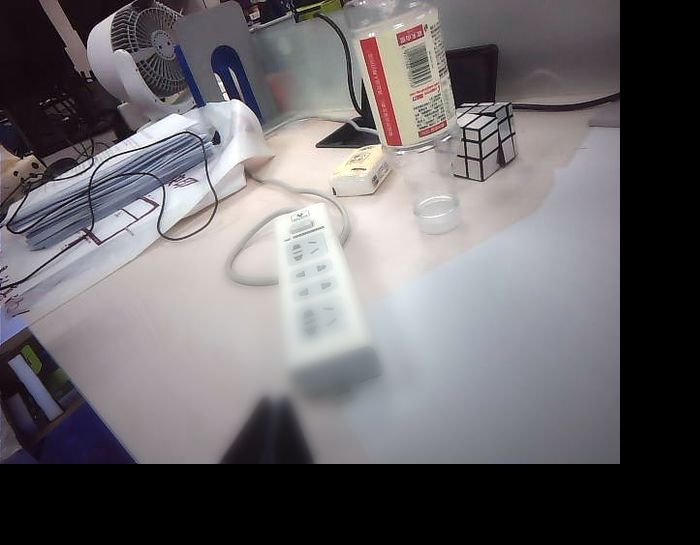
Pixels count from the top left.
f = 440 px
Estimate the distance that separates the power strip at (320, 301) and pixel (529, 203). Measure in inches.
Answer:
8.5
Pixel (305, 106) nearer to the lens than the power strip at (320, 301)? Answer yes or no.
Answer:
No.
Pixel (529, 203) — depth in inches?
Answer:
15.3
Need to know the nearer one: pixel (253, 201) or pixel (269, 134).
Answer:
pixel (253, 201)
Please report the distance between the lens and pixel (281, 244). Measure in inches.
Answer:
15.3
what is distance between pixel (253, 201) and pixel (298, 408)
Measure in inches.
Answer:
14.1
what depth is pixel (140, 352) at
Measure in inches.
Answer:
15.5
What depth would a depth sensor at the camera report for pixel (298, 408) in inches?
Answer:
11.2
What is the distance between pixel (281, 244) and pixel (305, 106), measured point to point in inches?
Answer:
22.2
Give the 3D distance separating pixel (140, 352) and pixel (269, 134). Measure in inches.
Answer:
21.7
